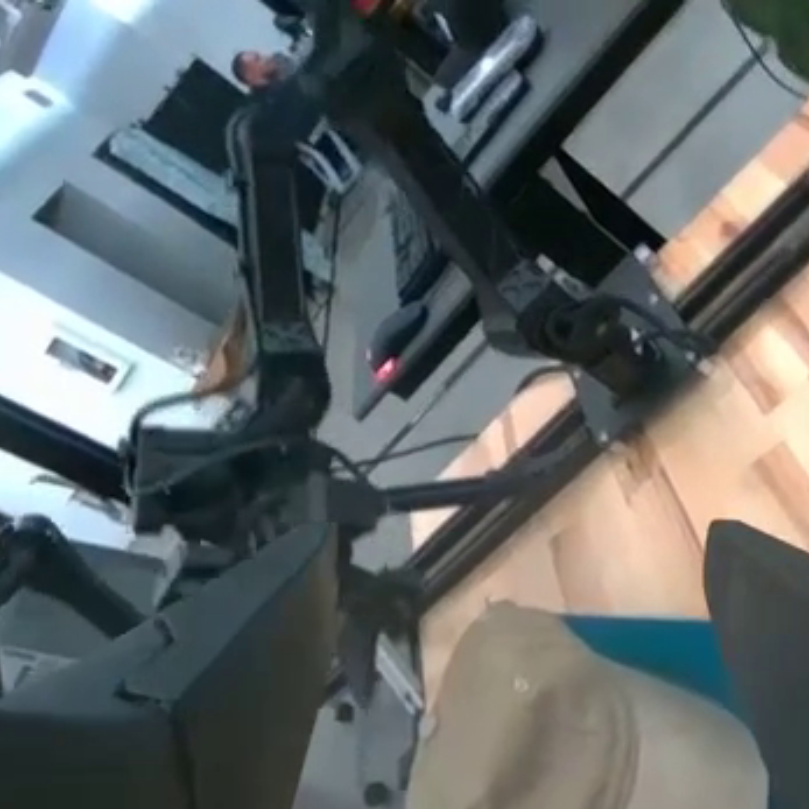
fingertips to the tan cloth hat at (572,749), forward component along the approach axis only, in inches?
~8.7 inches

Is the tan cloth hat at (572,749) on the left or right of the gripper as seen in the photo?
right

